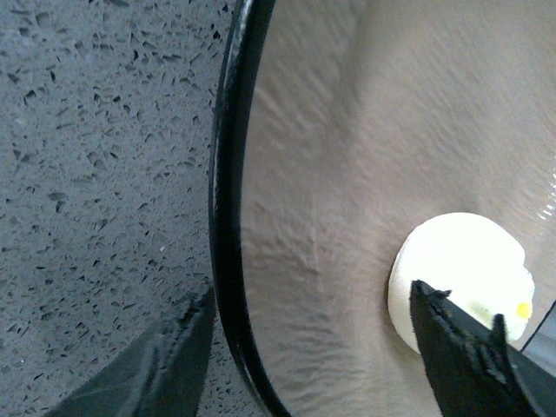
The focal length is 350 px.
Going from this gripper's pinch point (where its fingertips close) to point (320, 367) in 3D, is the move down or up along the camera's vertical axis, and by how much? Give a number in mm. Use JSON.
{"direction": "down", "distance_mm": 20}

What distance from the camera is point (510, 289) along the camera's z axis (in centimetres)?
10.9

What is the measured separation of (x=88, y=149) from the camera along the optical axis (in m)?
0.086

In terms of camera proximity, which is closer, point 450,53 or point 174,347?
point 174,347

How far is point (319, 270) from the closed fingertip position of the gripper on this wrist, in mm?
11

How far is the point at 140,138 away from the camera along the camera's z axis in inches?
3.61

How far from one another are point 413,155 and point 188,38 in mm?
84

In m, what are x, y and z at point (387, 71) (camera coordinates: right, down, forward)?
(0.033, -0.043, 0.105)

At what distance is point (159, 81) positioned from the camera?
0.297ft

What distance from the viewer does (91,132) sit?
0.085 metres

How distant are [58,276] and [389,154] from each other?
105 millimetres

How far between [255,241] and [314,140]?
2.8 cm

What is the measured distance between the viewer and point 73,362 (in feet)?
0.323

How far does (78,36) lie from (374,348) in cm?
12.7

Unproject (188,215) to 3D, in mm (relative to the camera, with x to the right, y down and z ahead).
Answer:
(-27, 1, 105)

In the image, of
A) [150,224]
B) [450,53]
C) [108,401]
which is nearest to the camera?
[108,401]

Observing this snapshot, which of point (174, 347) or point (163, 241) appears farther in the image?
point (163, 241)

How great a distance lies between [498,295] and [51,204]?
131 mm

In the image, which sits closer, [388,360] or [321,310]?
[321,310]

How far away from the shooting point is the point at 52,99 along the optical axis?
3.12 inches

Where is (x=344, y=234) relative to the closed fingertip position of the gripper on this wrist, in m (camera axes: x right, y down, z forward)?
(0.013, -0.016, 0.009)

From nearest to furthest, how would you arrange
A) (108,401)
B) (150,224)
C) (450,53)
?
1. (108,401)
2. (150,224)
3. (450,53)

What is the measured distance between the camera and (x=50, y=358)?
0.095 meters

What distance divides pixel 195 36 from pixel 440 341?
0.331ft

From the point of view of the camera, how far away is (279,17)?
0.184 ft

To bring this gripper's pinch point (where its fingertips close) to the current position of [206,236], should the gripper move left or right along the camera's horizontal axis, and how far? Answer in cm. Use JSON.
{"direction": "left", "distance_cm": 3.1}

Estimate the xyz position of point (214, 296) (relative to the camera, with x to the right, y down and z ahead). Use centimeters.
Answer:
(-1.8, 2.3, 9.5)
